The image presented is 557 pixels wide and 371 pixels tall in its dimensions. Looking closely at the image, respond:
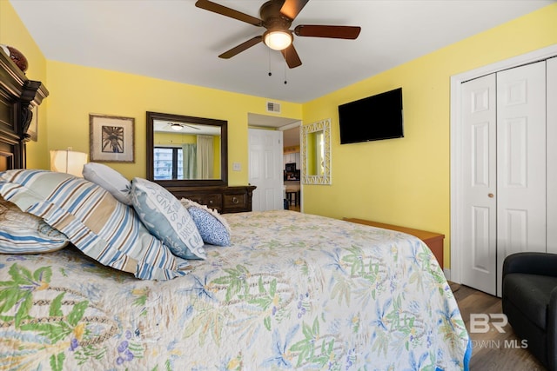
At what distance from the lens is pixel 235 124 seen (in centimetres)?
417

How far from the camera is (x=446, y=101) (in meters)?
2.70

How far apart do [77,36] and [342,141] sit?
3281 mm

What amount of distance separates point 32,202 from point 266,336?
2.86 ft

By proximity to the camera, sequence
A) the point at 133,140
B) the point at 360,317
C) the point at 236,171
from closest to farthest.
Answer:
the point at 360,317, the point at 133,140, the point at 236,171

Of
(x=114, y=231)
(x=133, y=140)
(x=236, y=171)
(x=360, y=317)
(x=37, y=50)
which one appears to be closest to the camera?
(x=114, y=231)

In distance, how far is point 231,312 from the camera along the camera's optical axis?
875 millimetres

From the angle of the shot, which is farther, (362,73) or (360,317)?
(362,73)

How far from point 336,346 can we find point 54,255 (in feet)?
3.68

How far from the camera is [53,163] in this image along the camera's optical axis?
2.19 m

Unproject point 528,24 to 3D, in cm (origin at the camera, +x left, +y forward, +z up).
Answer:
(-211, 217, 136)

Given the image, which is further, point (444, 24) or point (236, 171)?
point (236, 171)

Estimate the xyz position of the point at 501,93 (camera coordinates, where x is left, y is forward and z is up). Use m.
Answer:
(-2.04, 2.35, 0.84)

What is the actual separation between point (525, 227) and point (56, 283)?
10.4 feet

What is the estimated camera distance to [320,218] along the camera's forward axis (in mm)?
2158

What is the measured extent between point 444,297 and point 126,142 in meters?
3.68

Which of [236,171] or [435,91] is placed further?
[236,171]

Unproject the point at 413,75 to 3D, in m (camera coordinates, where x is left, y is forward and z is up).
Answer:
(-1.58, 3.00, 1.29)

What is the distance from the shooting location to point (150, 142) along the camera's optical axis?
3.46m

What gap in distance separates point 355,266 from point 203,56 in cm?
276

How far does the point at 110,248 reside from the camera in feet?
2.82

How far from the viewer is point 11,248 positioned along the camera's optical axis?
2.59 ft

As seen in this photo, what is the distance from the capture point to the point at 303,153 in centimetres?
479
